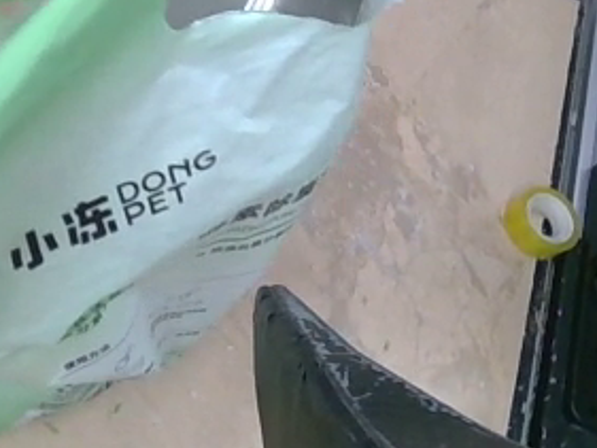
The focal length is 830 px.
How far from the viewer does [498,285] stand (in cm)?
57.4

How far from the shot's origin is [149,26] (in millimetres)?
203

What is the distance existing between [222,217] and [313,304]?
25.9cm

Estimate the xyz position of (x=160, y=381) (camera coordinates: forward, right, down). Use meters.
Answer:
(0.458, -0.077, 0.087)

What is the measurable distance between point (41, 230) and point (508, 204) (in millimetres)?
438

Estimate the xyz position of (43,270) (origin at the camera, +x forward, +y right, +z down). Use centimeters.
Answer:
(23.1, -7.3, 1.4)

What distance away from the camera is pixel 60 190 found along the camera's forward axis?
218 millimetres

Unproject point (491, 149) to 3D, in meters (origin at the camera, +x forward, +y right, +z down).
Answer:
(0.618, 0.136, -0.054)

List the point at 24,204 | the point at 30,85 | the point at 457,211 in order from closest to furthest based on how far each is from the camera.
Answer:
the point at 30,85, the point at 24,204, the point at 457,211

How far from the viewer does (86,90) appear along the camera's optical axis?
0.201 m

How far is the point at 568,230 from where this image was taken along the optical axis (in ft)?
1.946

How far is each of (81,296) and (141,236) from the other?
0.026 metres

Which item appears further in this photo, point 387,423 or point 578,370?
point 578,370

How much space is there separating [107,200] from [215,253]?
0.073 meters

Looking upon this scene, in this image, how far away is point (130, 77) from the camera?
0.211m

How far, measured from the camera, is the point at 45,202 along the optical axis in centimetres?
21.7

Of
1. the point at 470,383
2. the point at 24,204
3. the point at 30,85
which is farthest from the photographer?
the point at 470,383

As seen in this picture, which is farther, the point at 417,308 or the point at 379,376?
the point at 417,308

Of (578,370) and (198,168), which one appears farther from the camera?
(578,370)

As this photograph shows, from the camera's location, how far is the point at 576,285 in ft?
1.924

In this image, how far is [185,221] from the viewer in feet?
0.817

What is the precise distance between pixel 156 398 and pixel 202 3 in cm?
25.2
